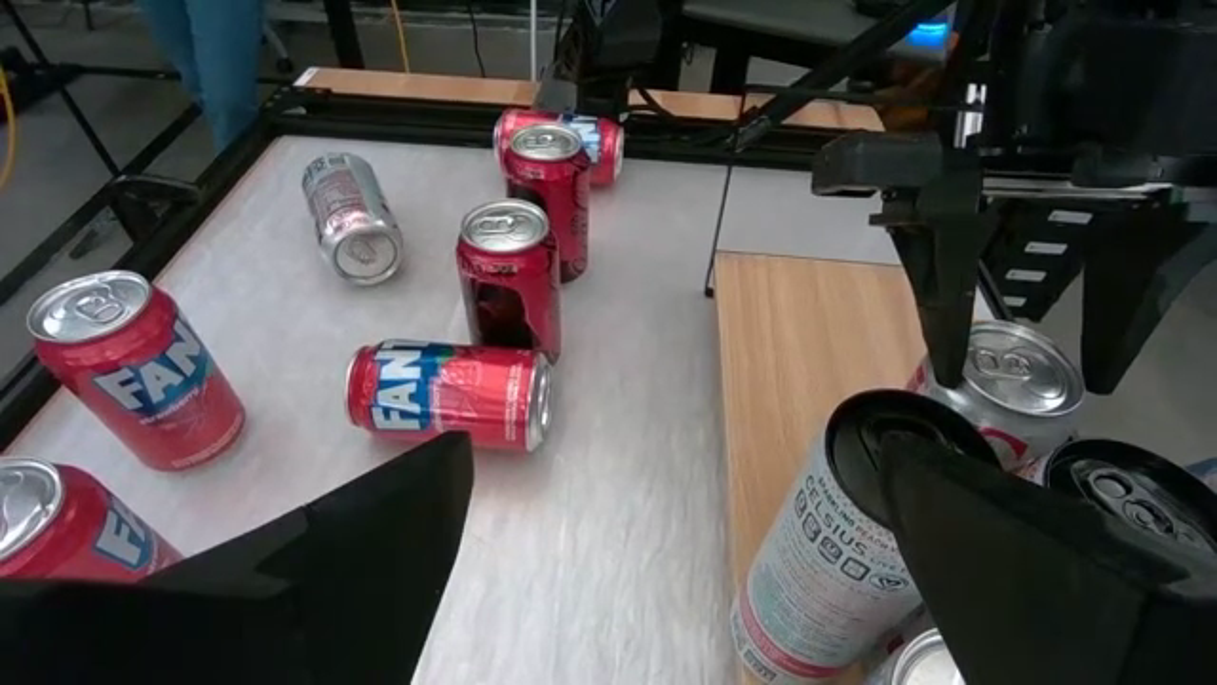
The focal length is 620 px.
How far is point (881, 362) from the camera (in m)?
0.427
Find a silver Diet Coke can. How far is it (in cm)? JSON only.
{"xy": [830, 592], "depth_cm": 20.7}
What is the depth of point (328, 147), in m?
0.659
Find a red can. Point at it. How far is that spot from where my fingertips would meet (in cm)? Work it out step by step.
Where the fingertips would meet: pixel (670, 455), depth ≈ 11.0 cm
Red can: pixel (120, 349), depth ≈ 31.4 cm
Ahead = object depth − fingertip depth = 31.4 − 11.0 = 20.4 cm
Right of the fingertips ≈ -26.4 cm
Down from the fingertips ≈ -1.8 cm
Distance = √(ahead² + right² + down²) = √(20.4² + (-26.4)² + (-1.8)²) = 33.4 cm
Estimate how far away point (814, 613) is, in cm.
22.1
